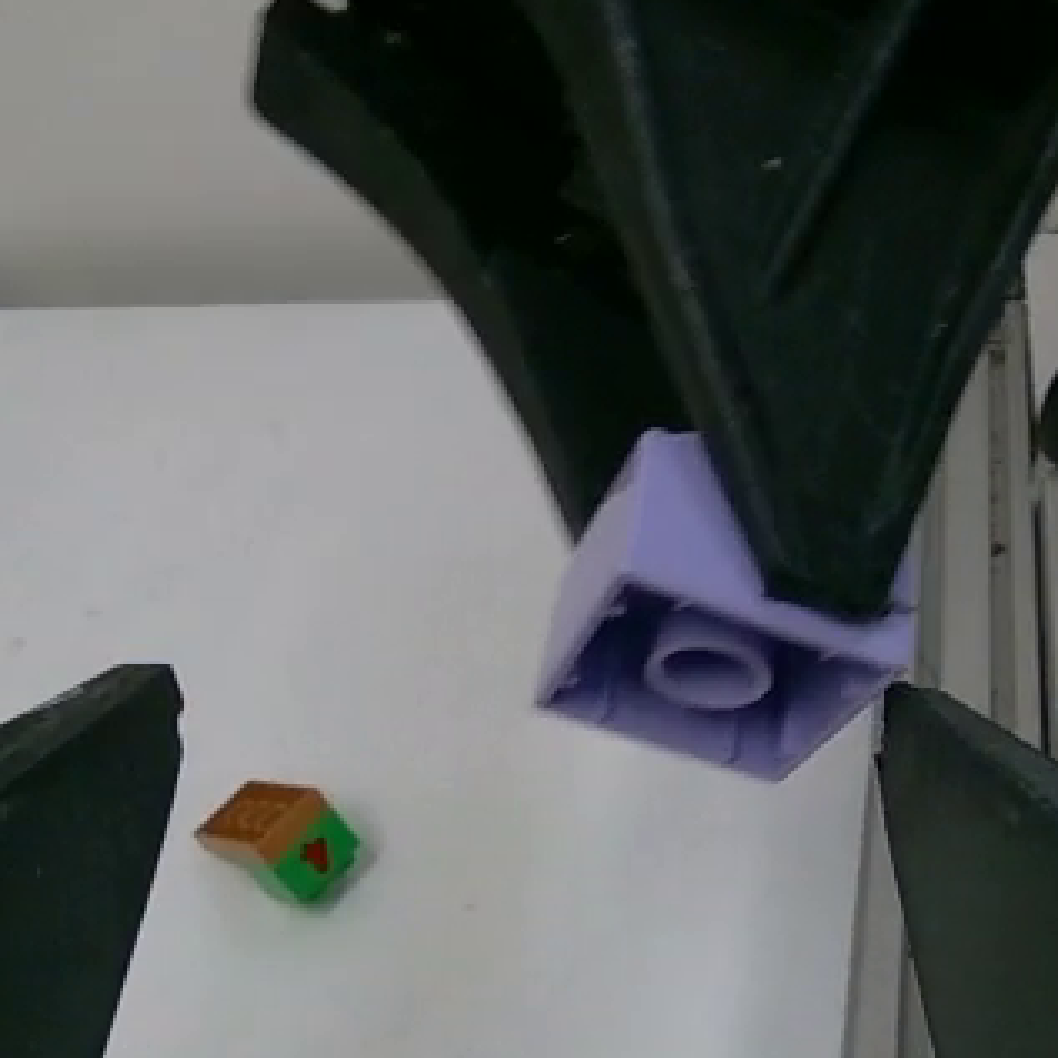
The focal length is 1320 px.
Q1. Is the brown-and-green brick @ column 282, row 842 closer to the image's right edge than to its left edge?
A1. no

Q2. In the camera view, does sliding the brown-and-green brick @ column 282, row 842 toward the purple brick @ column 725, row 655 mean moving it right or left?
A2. right

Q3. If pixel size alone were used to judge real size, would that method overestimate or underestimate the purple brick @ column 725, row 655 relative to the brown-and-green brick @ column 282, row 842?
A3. overestimate

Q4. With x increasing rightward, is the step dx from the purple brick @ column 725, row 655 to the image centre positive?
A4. no

